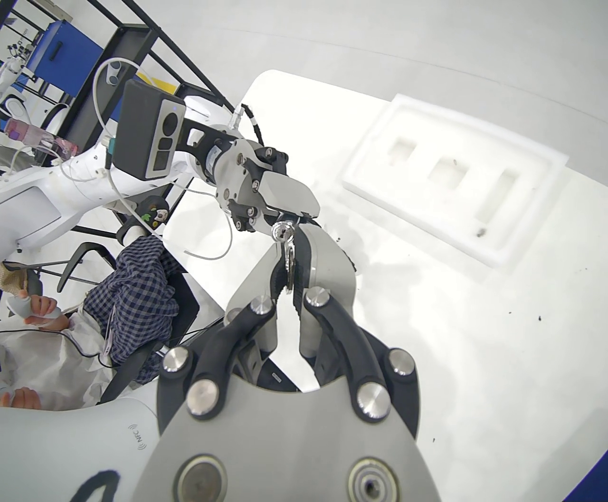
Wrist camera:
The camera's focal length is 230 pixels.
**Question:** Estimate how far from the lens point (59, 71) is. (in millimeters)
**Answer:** Roughly 1265 millimeters from the viewpoint.

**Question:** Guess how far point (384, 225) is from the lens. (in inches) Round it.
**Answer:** Depth: 17 inches.

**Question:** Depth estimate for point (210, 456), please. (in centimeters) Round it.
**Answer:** 5 centimeters from the camera.

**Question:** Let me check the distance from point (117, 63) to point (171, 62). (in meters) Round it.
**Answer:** Estimated: 1.52 meters.

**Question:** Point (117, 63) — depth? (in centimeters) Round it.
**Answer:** I'd estimate 76 centimeters.

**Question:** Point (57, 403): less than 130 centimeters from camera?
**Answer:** yes

